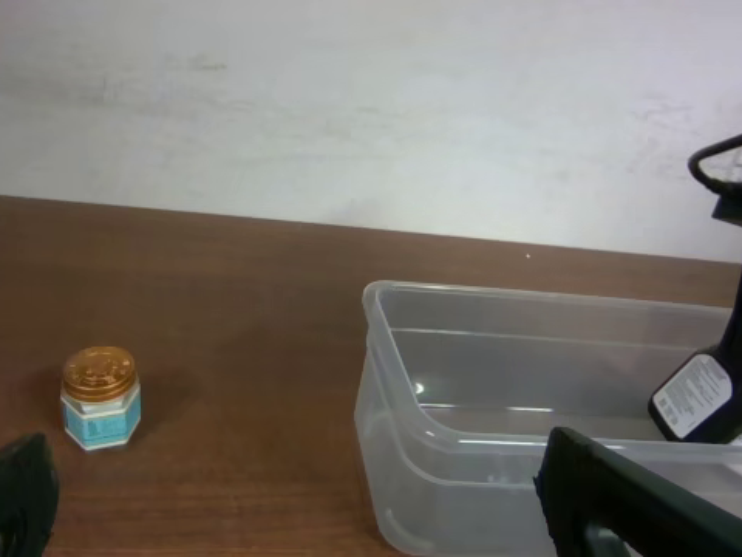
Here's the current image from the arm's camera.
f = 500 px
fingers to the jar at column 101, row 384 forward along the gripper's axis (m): 0.151
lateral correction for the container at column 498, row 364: right
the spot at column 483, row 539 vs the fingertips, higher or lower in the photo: lower
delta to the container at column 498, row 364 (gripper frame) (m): right: 0.136; down: 0.134; forward: 0.217
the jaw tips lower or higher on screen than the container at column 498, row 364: lower
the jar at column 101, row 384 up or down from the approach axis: down
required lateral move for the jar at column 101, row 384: left
